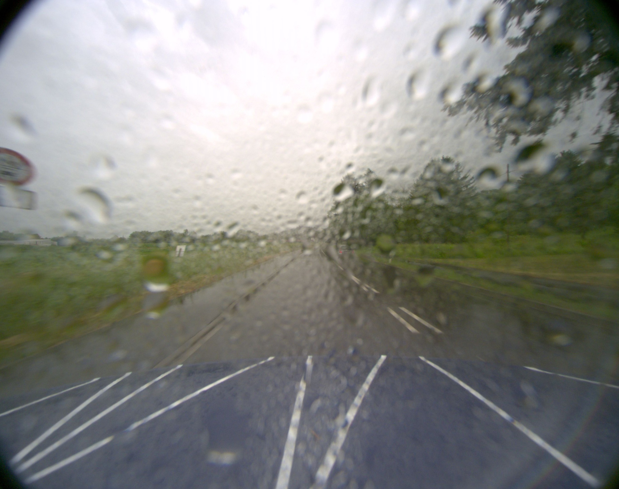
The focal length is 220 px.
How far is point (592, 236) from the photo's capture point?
116ft

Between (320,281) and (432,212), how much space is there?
49530 millimetres

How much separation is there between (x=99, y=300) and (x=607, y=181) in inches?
697

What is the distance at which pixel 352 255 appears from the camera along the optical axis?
2152 centimetres

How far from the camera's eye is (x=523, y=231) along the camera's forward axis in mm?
50133

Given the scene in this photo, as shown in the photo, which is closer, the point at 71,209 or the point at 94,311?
the point at 71,209

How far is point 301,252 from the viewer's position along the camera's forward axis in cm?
3518

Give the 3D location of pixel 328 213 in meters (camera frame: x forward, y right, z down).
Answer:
(52.75, 4.27, -8.01)

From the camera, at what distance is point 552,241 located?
3227 cm

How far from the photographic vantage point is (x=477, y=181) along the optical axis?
47810mm

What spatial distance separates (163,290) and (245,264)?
759cm

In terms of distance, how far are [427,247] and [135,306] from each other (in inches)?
1116

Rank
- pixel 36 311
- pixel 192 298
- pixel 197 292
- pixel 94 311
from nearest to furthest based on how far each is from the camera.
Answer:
pixel 36 311
pixel 94 311
pixel 192 298
pixel 197 292

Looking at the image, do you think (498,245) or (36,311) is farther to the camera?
(498,245)

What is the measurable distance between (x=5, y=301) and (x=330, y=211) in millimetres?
50414

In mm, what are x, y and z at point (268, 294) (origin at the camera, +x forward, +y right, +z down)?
(7234, -1403, 1565)

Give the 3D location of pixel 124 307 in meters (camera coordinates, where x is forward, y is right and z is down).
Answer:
(5.21, -4.47, 1.44)

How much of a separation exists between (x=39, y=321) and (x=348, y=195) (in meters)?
58.8

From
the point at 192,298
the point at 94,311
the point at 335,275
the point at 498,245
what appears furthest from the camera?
the point at 498,245

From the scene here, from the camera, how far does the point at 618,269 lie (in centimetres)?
1336

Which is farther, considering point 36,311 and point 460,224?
point 460,224

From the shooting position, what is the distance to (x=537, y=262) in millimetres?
18265

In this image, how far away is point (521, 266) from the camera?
15217 millimetres
